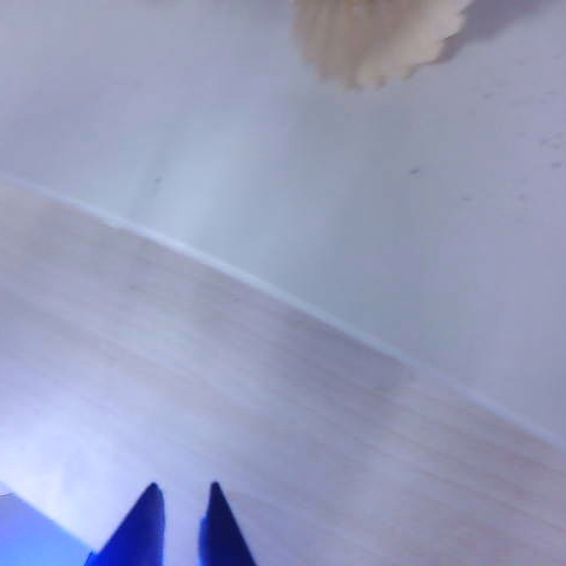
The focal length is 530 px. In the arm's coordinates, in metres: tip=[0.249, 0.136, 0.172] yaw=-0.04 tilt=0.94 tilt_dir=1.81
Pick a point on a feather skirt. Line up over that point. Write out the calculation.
Feather skirt: pixel (379, 40)
Going straight down, the gripper lands at: (348, 480)
Offset right in the image: about 0.033 m
Offset up in the image: about 0.168 m
Image right, in the arm's axes = (cos(yaw), sin(yaw)) = (cos(-0.04), sin(-0.04)) = (0.999, -0.040)
Image up, in the arm's axes = (-sin(yaw), cos(yaw)) = (0.040, 0.999)
Move = offset right * image right + offset up * image up = 0.033 * (0.999, -0.040) + 0.168 * (0.040, 0.999) = (0.040, 0.167) m
Goal = tip + move = (0.249, 0.136) + (0.040, 0.167) = (0.289, 0.303) m
Length of the move = sqrt(0.040^2 + 0.167^2) = 0.172 m
Lined up before the move (within 0.02 m)? 0.172 >= 0.02, so no
